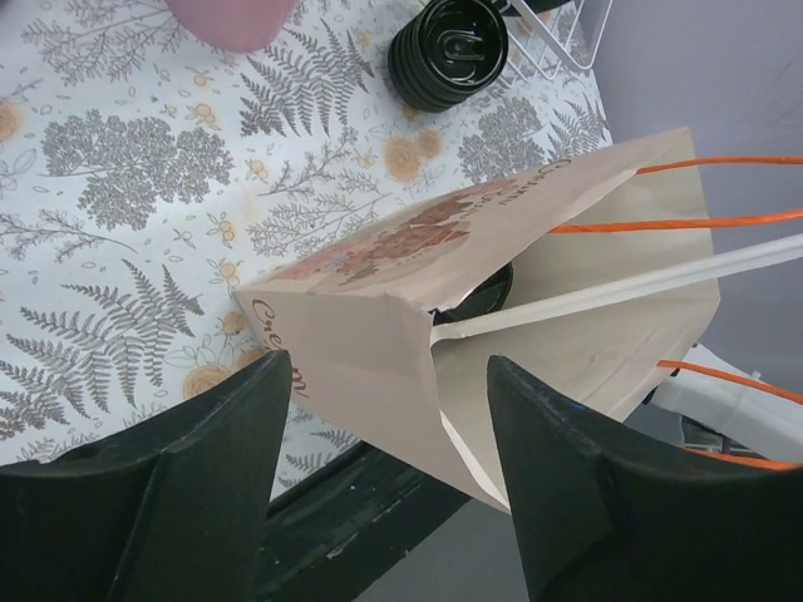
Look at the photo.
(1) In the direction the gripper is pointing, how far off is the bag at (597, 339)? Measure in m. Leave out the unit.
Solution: 0.110
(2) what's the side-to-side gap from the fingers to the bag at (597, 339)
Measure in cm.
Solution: right by 13.8
